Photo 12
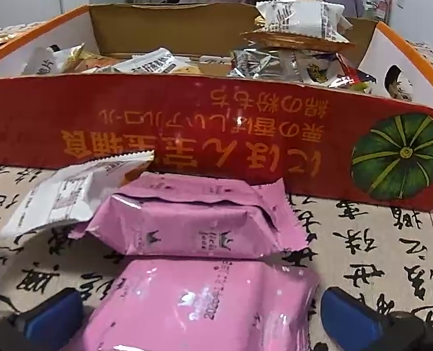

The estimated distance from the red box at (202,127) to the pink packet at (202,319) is 10.6 cm.
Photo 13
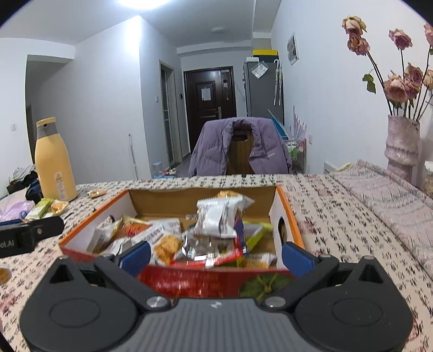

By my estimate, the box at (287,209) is 28.6 cm from the camera.
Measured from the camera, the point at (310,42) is 119.8 cm away.
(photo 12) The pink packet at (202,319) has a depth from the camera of 11.6 cm.
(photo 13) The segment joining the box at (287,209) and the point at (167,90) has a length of 401.5 cm.
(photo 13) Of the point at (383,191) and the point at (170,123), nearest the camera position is the point at (383,191).
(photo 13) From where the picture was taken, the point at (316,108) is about 146.5 cm away.
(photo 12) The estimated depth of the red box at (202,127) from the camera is 19.3 cm.
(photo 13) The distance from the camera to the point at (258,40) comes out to 280.1 cm.
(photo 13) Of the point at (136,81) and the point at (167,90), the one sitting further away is the point at (167,90).
